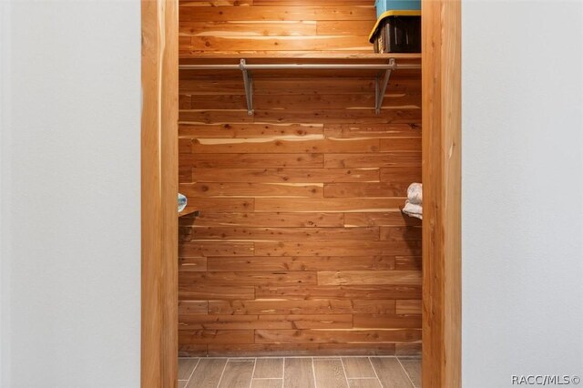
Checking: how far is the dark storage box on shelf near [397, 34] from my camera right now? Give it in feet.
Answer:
I'd estimate 9.7 ft.
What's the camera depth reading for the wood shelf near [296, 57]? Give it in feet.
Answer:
The camera is 9.6 ft from the wood shelf near [296, 57].
